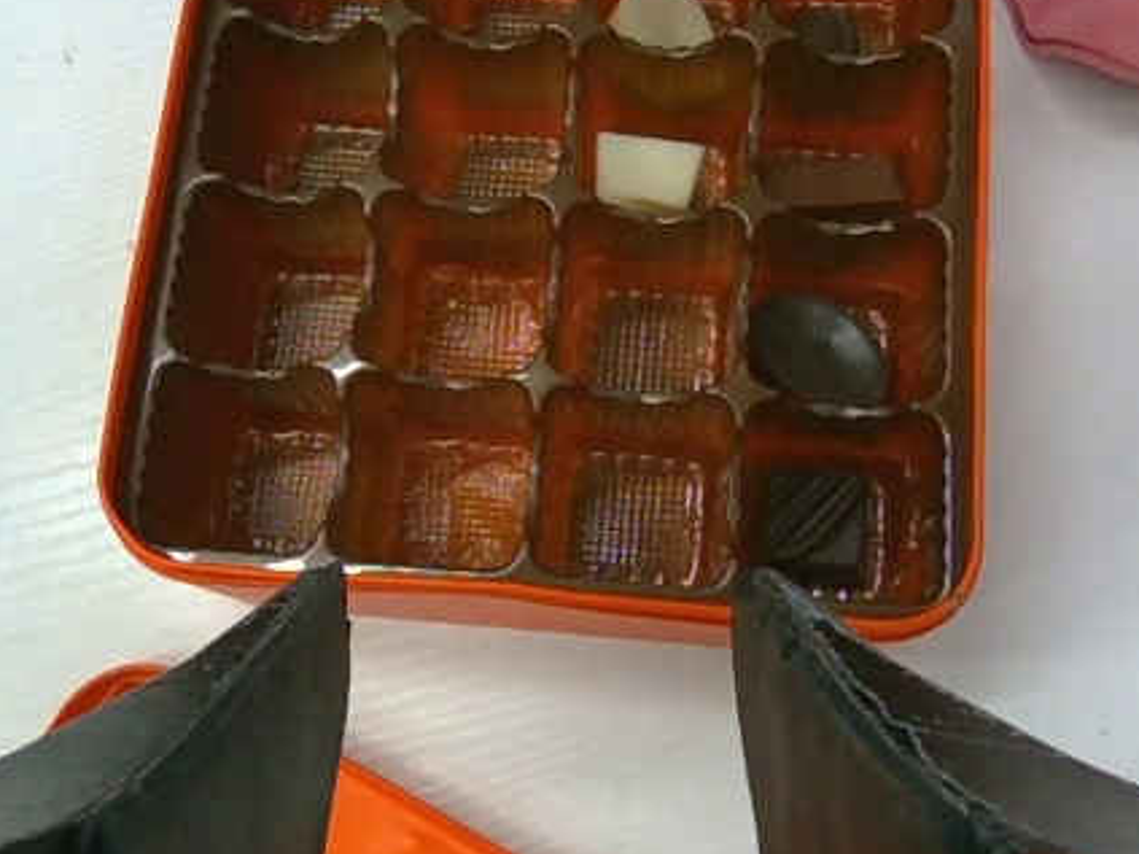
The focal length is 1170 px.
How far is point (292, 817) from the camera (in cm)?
11.5
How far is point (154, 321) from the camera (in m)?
0.26
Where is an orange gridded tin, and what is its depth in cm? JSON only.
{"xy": [448, 400], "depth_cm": 27.4}
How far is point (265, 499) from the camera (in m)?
0.29
